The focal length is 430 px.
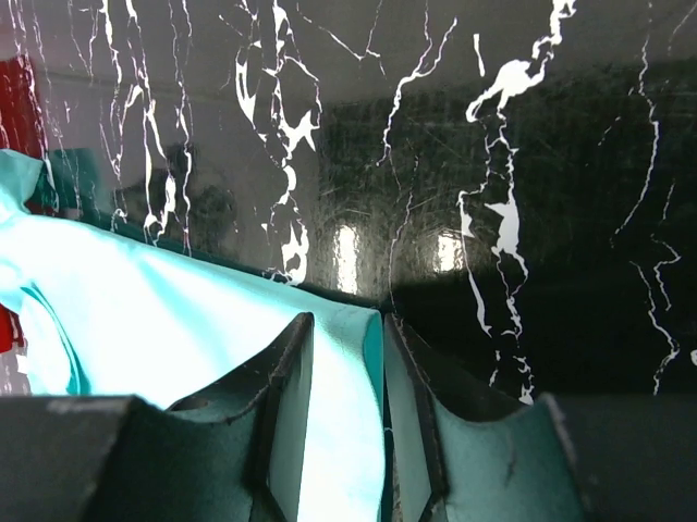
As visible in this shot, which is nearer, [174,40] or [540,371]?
[540,371]

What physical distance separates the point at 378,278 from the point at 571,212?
0.068m

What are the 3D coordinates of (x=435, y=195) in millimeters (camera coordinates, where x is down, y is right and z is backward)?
(-22, 26, -133)

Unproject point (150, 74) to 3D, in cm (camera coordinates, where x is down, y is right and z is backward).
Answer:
(-10.5, -11.1, -23.2)

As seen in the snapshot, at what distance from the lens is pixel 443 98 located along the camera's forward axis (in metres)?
0.125

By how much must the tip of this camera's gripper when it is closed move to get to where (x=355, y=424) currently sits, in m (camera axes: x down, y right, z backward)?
(0.043, 0.003, -0.018)

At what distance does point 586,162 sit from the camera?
0.104 meters

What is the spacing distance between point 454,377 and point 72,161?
363mm

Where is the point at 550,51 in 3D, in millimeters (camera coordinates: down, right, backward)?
(-53, 49, -105)

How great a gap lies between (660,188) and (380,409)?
0.112m

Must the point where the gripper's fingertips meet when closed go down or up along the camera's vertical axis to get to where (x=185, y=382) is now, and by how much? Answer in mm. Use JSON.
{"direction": "down", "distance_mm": 52}

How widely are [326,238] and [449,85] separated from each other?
2.82 inches

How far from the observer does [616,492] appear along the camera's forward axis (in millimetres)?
30

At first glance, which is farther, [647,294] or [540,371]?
[540,371]

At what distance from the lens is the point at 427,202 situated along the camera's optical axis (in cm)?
13.5

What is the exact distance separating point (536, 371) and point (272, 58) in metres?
0.148

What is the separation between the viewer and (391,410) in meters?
0.124

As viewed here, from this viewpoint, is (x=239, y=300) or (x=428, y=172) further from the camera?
(x=239, y=300)

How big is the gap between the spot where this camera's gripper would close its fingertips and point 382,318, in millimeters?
15

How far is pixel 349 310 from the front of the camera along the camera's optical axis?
160 millimetres

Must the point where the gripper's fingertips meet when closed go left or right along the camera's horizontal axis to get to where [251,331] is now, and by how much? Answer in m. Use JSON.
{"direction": "left", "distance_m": 0.046}

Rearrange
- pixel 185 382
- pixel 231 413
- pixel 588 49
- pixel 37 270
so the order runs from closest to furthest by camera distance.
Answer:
pixel 231 413 → pixel 588 49 → pixel 185 382 → pixel 37 270

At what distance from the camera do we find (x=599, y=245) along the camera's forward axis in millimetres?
105

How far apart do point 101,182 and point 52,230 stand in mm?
75

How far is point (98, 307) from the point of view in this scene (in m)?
0.322

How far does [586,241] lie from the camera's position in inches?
4.23

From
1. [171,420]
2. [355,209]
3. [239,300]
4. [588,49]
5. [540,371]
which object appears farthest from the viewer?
[239,300]
